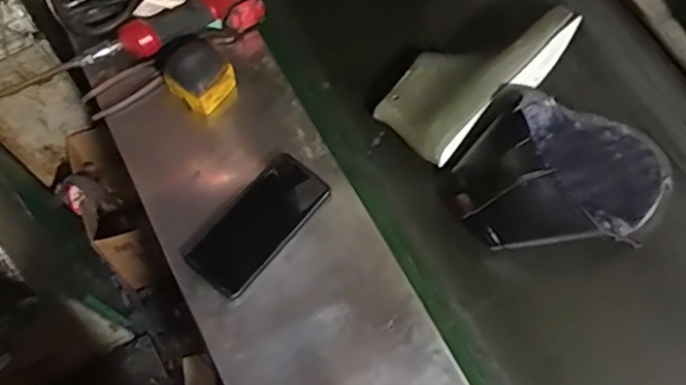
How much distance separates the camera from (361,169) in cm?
76.7

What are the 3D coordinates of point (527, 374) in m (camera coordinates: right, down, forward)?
(0.202, 0.199, 0.677)

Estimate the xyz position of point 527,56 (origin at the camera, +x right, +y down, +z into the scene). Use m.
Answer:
(0.216, -0.159, 0.730)

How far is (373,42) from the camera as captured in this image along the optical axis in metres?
0.97

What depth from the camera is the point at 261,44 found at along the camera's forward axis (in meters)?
0.84

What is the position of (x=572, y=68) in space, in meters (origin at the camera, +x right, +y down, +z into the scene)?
(0.303, -0.164, 0.825)

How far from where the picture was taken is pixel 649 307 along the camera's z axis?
2.491 feet

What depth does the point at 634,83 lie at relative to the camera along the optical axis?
32.57 inches

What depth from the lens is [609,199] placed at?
29.30 inches

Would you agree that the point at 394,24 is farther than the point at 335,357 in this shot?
Yes

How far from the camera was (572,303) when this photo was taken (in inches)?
28.14

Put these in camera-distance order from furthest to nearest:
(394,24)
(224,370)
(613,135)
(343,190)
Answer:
(394,24) → (613,135) → (343,190) → (224,370)

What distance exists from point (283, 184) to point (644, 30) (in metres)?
0.55

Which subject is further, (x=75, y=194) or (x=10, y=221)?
(x=75, y=194)

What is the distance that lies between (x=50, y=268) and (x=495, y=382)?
760 millimetres

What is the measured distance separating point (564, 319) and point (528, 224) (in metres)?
0.13

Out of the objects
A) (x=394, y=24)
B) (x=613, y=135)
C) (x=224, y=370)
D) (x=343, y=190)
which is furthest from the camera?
(x=394, y=24)

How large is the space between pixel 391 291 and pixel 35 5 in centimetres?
79.6

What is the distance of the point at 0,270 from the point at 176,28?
1.330ft

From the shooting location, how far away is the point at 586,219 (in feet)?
2.12

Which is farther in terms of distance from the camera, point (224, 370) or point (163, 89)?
point (163, 89)

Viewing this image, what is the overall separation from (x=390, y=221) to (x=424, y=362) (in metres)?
0.18

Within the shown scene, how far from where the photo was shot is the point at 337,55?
98.6cm
